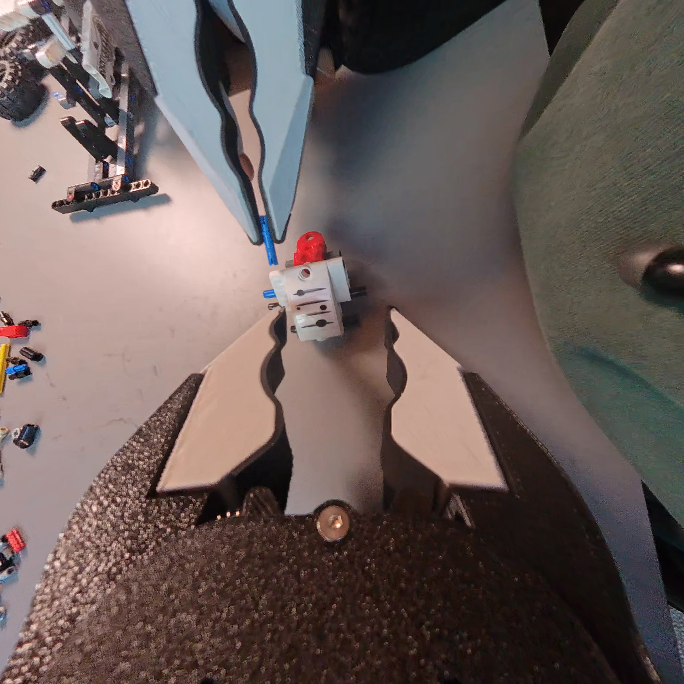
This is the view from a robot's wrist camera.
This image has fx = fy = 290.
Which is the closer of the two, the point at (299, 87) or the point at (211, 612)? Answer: The point at (211, 612)
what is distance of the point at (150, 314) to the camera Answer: 8.1 in
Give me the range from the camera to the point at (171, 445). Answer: 2.8 in
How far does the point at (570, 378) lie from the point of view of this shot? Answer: 4.5 in
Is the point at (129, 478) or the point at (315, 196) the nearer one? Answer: The point at (129, 478)
